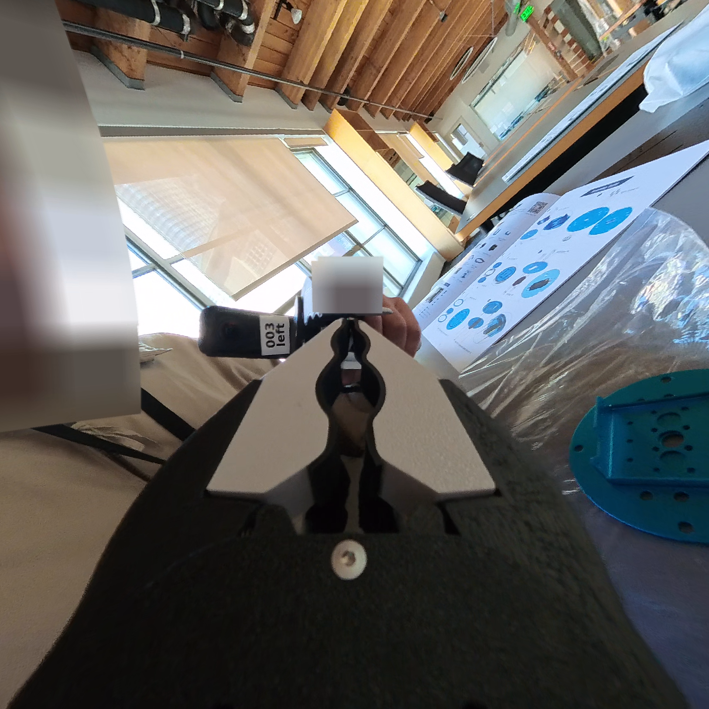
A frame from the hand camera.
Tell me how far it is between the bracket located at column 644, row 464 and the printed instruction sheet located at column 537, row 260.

Approx. 29.3 cm

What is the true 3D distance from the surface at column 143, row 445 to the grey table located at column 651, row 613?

Approx. 34.7 cm

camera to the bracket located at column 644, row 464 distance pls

Approx. 12.4 cm

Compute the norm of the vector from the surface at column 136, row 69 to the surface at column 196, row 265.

Approx. 169.3 cm

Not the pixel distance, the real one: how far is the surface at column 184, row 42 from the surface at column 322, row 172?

Approx. 209.6 cm

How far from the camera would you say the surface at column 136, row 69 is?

Approx. 227.2 cm

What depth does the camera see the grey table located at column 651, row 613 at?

Approx. 9.5 cm

